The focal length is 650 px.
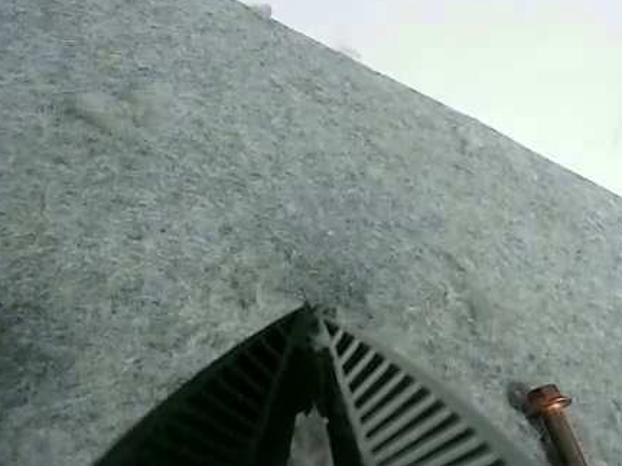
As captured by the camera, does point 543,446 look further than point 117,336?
Yes

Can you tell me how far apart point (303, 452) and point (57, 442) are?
77 mm

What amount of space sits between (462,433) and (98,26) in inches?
11.90

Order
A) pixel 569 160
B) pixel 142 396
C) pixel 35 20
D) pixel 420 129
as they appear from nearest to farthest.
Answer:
pixel 142 396, pixel 35 20, pixel 420 129, pixel 569 160

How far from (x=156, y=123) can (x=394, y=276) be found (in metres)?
0.13

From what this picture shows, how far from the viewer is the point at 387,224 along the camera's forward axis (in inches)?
12.92

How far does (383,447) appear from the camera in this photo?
3.61 inches

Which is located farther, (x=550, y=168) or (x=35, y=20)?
(x=550, y=168)

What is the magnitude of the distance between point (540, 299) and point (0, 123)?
0.27 m

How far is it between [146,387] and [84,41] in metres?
0.19

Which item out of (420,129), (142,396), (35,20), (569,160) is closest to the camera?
(142,396)

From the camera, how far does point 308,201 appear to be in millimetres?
313

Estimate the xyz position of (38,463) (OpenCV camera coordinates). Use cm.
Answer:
(-7.5, 6.3, 18.4)

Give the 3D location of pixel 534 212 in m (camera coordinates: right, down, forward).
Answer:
(0.141, -0.013, 0.403)

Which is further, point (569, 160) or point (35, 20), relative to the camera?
point (569, 160)

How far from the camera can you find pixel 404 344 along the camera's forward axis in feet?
0.90

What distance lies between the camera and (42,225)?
0.780 feet

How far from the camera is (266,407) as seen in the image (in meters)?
0.10

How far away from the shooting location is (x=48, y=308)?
0.22m

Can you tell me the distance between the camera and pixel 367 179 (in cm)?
34.8

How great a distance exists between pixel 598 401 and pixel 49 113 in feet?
0.92

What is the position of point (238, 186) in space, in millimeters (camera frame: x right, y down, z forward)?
(-33, -21, 298)

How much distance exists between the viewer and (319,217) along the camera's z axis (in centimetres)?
30.9
